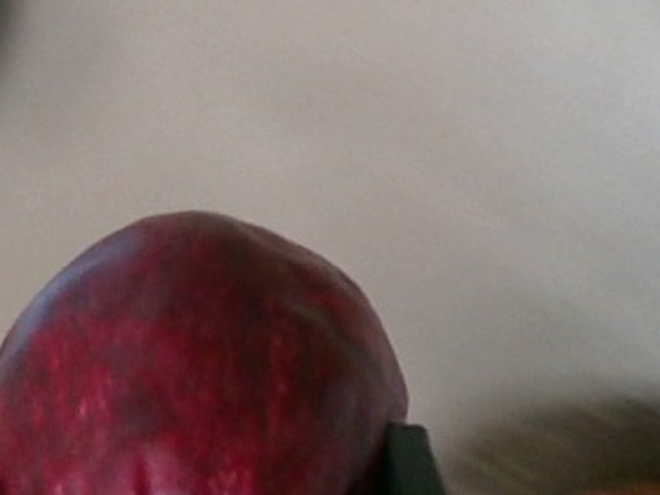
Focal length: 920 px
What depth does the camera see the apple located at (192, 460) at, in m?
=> 0.122 metres
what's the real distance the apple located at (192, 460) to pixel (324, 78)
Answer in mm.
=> 246 millimetres
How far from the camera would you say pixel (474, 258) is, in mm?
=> 379 millimetres
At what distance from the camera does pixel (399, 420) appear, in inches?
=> 6.3 inches
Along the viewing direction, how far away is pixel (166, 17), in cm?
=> 33.7 centimetres
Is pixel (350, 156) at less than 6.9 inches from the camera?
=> no
